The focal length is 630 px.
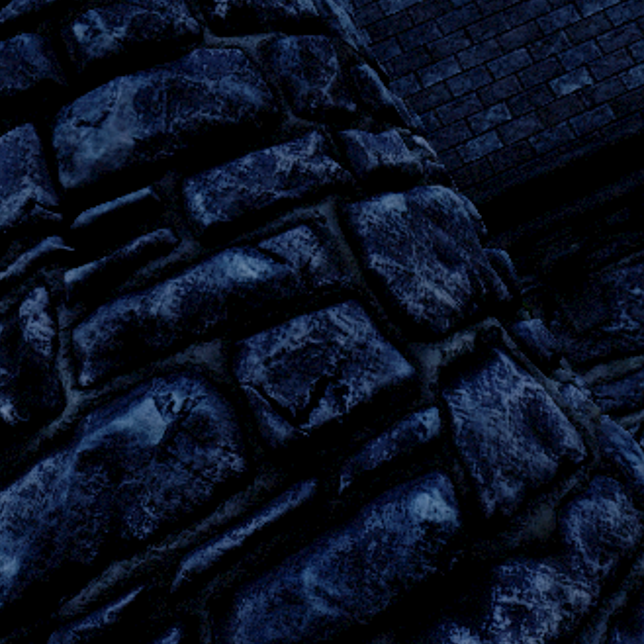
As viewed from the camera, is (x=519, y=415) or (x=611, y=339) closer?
(x=519, y=415)

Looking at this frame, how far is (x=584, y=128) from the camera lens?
501 cm

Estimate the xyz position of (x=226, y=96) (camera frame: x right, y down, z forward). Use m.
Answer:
(-0.37, -0.90, 2.51)

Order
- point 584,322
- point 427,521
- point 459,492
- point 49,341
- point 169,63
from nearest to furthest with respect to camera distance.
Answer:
1. point 427,521
2. point 459,492
3. point 49,341
4. point 169,63
5. point 584,322

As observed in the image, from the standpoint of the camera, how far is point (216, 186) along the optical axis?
92.0 inches

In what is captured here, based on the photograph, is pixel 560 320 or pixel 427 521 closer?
pixel 427 521

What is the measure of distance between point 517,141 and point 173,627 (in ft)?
14.7

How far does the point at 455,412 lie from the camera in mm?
2112

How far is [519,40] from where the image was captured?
17.1 ft

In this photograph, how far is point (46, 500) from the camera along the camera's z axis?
197 cm

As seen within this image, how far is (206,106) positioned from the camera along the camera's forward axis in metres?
2.49

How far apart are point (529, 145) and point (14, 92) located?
3900 mm

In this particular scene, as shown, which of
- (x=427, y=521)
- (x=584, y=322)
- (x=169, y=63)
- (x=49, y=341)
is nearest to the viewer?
(x=427, y=521)

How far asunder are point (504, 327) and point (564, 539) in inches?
38.2

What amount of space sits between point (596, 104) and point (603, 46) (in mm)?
550

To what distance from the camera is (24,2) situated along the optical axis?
101 inches

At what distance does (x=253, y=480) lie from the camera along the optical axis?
1946mm

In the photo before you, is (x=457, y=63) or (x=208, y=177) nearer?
(x=208, y=177)

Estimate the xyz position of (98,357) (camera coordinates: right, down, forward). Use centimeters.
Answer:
(-72, 11, 211)

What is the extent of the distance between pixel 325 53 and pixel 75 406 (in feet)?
6.01

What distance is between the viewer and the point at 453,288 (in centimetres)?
240

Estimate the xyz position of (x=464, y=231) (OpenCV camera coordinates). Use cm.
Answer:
(63, -39, 268)

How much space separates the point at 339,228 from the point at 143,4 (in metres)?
1.27
